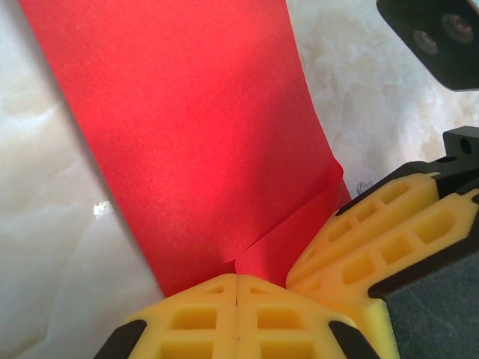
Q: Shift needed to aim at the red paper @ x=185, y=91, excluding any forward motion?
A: left: 17 mm; up: 56 mm
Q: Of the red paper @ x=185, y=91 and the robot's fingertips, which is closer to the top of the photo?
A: the red paper @ x=185, y=91
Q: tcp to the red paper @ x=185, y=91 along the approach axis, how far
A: approx. 30 mm
